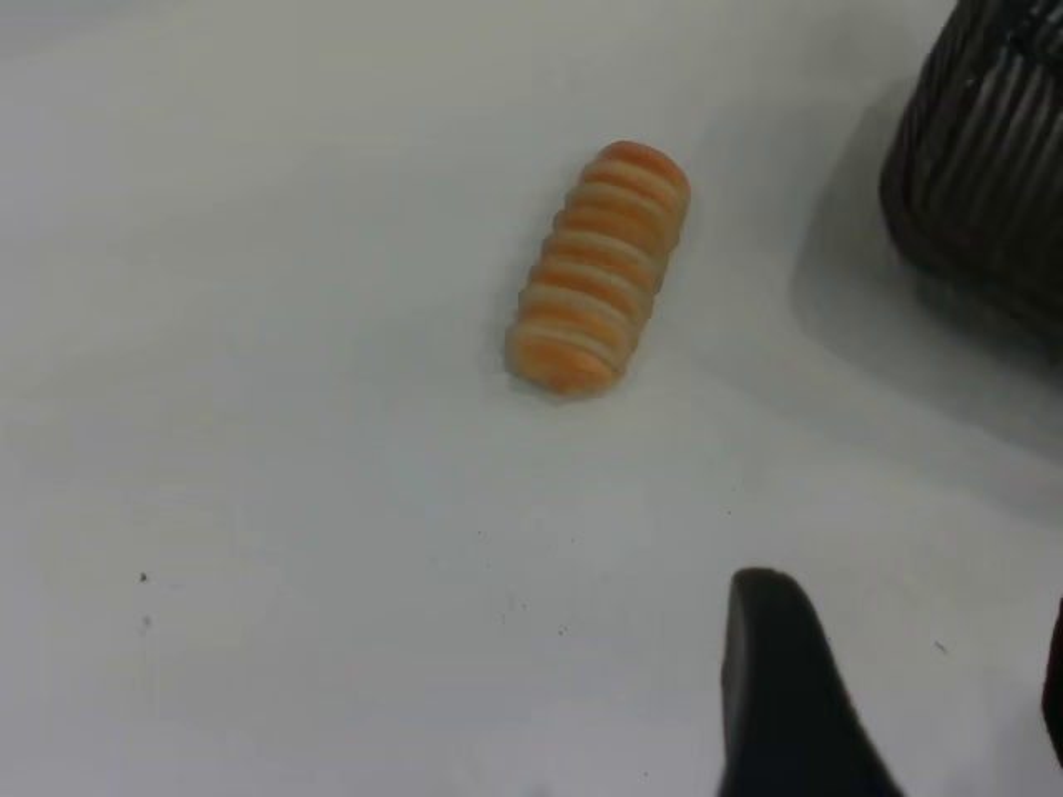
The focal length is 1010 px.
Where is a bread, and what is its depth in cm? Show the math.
Position in the image: (598, 268)
Endpoints: (548, 390), (652, 148)
Size in pixels = √((652 - 548)² + (390 - 148)²) = 263 px
True size ≈ 14.1 cm
Distance from the camera = focal length · true size / size in pixels = 1010 · 14.1 / 263 = 54.1 cm
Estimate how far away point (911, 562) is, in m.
0.497
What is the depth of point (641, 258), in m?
0.513
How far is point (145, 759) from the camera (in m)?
0.437
